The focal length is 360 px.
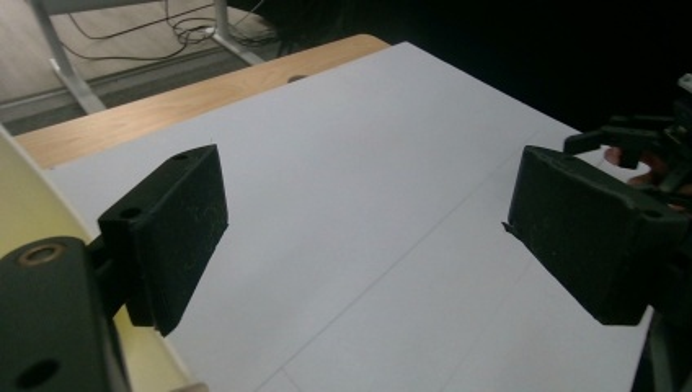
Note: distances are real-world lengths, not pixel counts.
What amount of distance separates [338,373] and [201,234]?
0.687ft

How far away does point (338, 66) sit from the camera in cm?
58.1

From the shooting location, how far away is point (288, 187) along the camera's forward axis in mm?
375

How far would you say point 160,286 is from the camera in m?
0.071

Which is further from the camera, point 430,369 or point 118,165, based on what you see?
point 118,165

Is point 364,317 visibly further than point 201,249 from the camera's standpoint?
Yes

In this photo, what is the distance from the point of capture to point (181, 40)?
6.503 ft

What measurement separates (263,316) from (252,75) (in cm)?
41.4

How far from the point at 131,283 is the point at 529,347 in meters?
0.319

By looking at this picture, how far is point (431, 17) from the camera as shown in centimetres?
134.7

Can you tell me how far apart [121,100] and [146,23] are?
82.1 centimetres

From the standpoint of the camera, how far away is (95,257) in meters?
0.066

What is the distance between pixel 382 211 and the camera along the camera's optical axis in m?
0.373

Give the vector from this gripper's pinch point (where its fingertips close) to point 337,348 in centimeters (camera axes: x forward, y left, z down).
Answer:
(16.0, 1.1, 12.0)

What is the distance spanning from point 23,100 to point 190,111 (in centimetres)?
148.2

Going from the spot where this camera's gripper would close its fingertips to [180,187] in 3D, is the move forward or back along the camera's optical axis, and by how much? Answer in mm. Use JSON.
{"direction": "back", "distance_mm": 31}

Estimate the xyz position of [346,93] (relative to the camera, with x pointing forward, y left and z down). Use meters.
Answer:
(0.524, -0.002, -0.151)

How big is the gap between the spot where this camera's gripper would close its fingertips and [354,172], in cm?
30.1

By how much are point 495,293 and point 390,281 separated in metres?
0.099

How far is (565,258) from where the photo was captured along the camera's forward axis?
8.1cm

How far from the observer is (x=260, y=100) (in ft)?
1.565

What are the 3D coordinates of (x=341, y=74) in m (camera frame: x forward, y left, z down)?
(0.564, 0.006, -0.194)

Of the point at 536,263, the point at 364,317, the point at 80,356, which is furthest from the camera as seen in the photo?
the point at 536,263

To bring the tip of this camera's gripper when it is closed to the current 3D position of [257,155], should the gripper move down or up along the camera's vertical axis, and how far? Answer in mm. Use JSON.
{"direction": "up", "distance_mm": 41}

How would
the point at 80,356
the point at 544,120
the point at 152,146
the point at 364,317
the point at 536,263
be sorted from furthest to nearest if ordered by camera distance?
the point at 544,120 > the point at 152,146 > the point at 536,263 > the point at 364,317 > the point at 80,356

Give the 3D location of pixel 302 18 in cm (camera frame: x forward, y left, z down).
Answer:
(184.3, 22.4, -92.6)

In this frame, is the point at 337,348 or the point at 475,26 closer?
the point at 337,348
